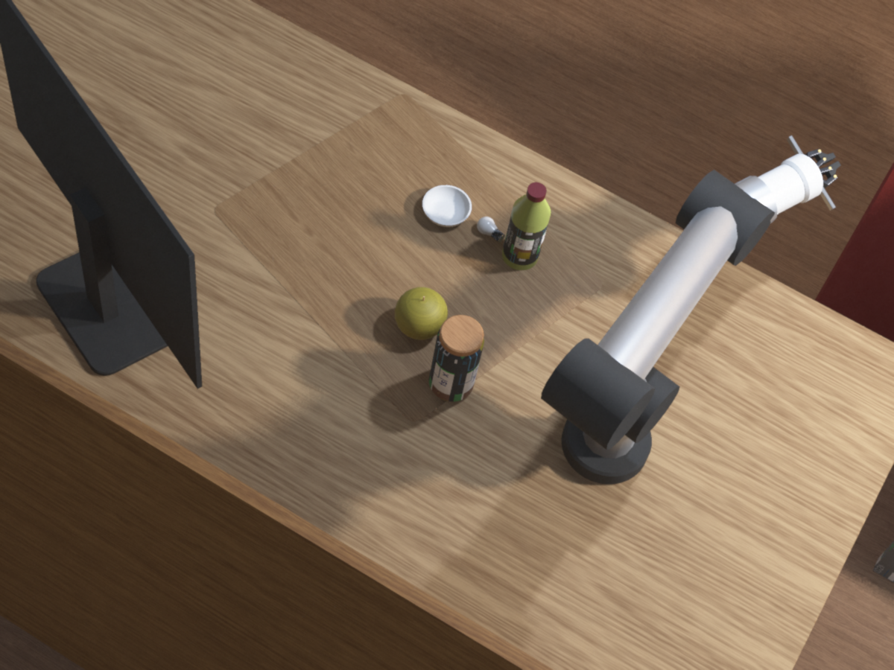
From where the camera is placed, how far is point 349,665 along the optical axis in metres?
2.190

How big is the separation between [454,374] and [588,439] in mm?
224

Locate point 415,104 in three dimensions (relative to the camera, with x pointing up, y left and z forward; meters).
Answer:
(0.400, 0.055, 2.703)

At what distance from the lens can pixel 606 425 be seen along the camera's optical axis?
6.620ft

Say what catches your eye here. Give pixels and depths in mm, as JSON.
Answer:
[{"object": "bulb", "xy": [489, 228], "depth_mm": 2554}, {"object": "bowl", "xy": [447, 205], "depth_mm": 2593}]

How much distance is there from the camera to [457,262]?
100.06 inches

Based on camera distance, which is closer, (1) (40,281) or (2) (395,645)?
(2) (395,645)

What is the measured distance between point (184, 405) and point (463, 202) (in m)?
0.585

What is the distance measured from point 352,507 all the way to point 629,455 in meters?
0.426

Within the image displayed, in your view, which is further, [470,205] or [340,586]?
[470,205]

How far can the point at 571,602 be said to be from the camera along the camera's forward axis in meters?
2.255

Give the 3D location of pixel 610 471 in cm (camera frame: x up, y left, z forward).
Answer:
(-20.5, -24.5, 233.3)

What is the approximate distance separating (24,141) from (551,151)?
1.601 metres

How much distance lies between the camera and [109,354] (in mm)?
2375

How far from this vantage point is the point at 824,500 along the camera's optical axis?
7.826 feet

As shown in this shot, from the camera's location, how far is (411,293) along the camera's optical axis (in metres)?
2.416

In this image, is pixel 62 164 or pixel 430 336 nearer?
pixel 62 164

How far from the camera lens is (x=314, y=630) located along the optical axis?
215.6 cm
